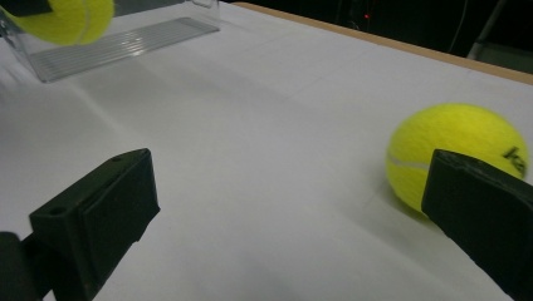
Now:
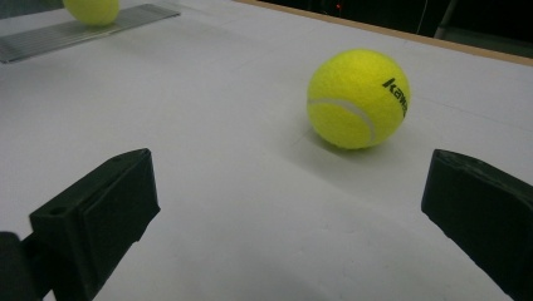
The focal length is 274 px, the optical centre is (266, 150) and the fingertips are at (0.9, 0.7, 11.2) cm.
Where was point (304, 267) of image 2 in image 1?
out of view
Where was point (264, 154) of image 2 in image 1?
[333, 217]
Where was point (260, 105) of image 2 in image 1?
[320, 149]
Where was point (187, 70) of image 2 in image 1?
[233, 99]
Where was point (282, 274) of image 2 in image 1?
out of view
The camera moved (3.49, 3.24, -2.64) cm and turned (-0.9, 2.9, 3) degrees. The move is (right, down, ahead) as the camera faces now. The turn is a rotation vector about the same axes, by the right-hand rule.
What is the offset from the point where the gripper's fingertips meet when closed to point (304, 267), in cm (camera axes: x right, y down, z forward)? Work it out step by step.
Match in image 1: out of view, so can't triangulate
Estimated depth ≈ 13.3 cm
Right of the camera = (x − centre x) × depth ÷ focal length = (304 − 266) × 13.3 ÷ 274 = 1.8 cm
Down from the camera = (y − centre y) × depth ÷ focal length = (267 − 150) × 13.3 ÷ 274 = 5.7 cm
From the fingertips = (right, down, depth) − fingertips = (1.8, 5.7, 13.3) − (0.9, 0.7, 11.2) = (0.9, 5.0, 2.1) cm
Would closing now pinch that exact spot? no
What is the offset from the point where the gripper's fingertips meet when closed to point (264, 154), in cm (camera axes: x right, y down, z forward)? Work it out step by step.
Match in image 1: (333, 217)
Lens distortion: small
Without the rotation = (333, 217) rotated by (0.9, -2.9, -3) degrees = (321, 209)
Shift in x = 321 − 264 = 57 px
Pixels from centre = 321 − 266 = 55 px
Depth = (focal length × move right − pixels from centre × move ahead) ÷ shift = (274 × 3.49 − 55 × (-2.64)) ÷ 57 = (956.26 − (-145.2)) ÷ 57 = 1101.46 ÷ 57 = 19.3 cm
Right of the camera = (x − centre x) × depth ÷ focal length = (264 − 266) × 19.3 ÷ 274 = -0.1 cm
Down from the camera = (y − centre y) × depth ÷ focal length = (154 − 150) × 19.3 ÷ 274 = 0.3 cm
From the fingertips = (right, down, depth) − fingertips = (-0.1, 0.3, 19.3) − (0.9, 0.7, 11.2) = (-1.0, -0.4, 8.1) cm
Would closing now pinch that exact spot? no
